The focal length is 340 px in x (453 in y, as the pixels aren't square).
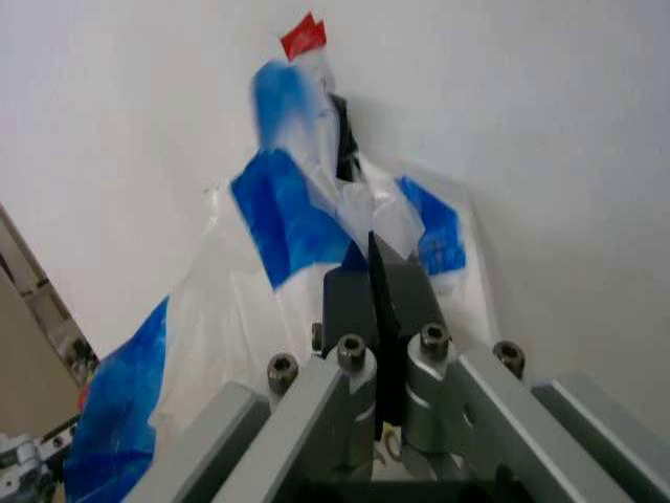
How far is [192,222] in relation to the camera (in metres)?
0.601

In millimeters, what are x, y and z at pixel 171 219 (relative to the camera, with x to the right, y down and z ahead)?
(-290, -50, 615)

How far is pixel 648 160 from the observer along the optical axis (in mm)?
356

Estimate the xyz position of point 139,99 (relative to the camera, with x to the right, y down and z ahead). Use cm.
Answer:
(-30.8, -19.0, 54.3)

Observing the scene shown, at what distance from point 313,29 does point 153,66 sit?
0.265m

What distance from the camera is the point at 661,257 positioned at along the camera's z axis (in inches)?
15.04

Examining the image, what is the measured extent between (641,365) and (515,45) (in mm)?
346

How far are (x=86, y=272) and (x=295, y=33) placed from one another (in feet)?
2.096

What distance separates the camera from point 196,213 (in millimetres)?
589

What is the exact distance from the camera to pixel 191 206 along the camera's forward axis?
1.930ft

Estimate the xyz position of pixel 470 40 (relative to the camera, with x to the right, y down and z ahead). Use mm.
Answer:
(155, -179, 372)

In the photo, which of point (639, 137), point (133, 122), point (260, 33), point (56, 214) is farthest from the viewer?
point (56, 214)

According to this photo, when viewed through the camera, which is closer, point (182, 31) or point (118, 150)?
point (182, 31)

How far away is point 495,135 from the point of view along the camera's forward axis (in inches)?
15.61

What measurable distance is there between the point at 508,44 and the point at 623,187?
0.175 meters

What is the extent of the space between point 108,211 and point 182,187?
20.3cm

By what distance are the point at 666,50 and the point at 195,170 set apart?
1.958 feet

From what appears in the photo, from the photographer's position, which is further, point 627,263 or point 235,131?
point 235,131

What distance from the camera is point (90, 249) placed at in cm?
72.6

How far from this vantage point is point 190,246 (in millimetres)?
622

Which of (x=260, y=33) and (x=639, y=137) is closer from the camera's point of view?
(x=639, y=137)

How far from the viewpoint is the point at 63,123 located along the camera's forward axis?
61.6 cm

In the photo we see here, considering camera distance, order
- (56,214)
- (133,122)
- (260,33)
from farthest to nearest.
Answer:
(56,214) > (133,122) > (260,33)
